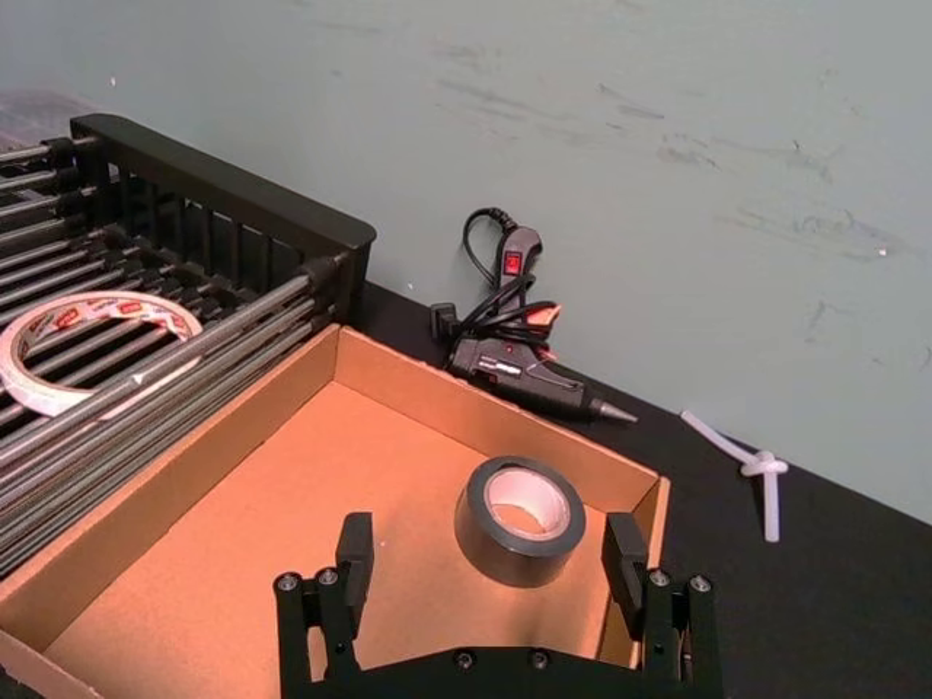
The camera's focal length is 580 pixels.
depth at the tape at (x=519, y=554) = 0.250 m
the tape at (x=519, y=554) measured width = 0.056 m
